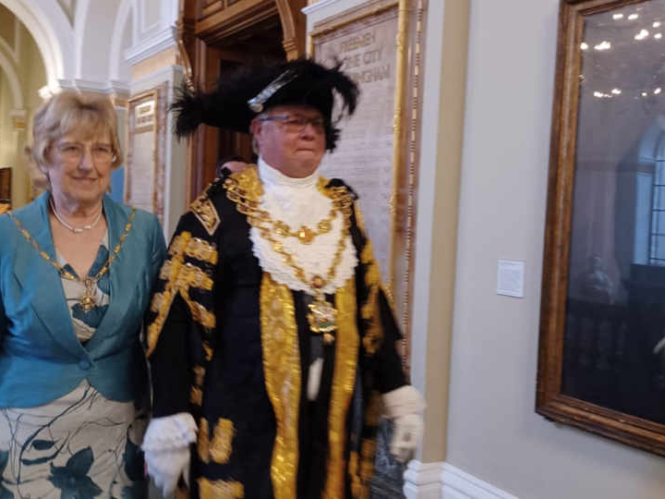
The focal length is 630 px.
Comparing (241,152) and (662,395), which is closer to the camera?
(662,395)

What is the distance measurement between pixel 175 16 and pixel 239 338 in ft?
14.1

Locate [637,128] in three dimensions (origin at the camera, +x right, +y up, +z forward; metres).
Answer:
(0.95, 0.37, 1.93)

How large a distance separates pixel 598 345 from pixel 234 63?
4.08 metres

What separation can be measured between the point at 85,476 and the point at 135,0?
5.29m

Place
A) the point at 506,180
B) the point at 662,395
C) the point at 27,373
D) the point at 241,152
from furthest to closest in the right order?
1. the point at 241,152
2. the point at 506,180
3. the point at 662,395
4. the point at 27,373

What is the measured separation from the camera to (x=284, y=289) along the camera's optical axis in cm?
159

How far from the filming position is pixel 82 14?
307 inches

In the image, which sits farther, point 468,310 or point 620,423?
point 468,310

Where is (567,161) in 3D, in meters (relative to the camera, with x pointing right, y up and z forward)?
(0.80, 0.30, 2.12)

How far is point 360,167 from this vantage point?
9.85 ft

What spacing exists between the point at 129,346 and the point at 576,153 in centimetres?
153

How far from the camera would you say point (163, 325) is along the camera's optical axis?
1552 millimetres

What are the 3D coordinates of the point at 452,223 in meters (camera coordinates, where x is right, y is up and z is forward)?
(0.49, 0.11, 2.59)

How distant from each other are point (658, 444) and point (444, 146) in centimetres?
132

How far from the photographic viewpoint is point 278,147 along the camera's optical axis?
1.62 m

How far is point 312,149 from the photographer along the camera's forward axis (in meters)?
1.64

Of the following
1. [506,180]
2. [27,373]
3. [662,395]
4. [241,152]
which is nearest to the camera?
[27,373]

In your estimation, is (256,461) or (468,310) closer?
(256,461)

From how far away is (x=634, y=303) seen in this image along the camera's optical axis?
1939 millimetres

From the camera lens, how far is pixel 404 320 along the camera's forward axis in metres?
2.71

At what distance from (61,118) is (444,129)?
1.49m

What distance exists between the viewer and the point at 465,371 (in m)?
2.57
